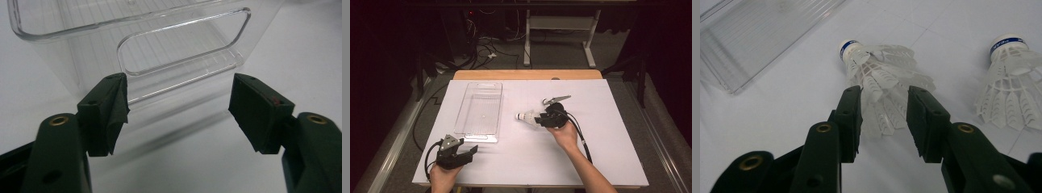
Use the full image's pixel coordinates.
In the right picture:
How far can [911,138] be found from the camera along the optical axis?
14.7 centimetres

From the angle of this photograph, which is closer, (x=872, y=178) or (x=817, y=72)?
(x=872, y=178)

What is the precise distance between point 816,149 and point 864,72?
0.075 metres

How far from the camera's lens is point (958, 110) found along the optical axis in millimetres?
151

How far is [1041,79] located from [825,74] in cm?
20.1

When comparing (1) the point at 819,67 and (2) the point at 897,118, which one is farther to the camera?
(1) the point at 819,67

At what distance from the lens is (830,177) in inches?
1.94

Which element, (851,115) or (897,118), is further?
(897,118)

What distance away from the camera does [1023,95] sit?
0.146 metres

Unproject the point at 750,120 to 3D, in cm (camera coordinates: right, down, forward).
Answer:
(-12.6, 2.5, 18.2)

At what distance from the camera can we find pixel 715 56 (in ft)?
0.764

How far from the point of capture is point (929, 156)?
0.078 meters

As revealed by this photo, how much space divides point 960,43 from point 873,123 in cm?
12.1

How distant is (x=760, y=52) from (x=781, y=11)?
2.87 inches

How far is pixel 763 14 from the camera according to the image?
0.255 m

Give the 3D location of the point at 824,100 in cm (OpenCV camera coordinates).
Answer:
(-4.6, 0.5, 17.7)

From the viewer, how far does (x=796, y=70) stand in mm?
200
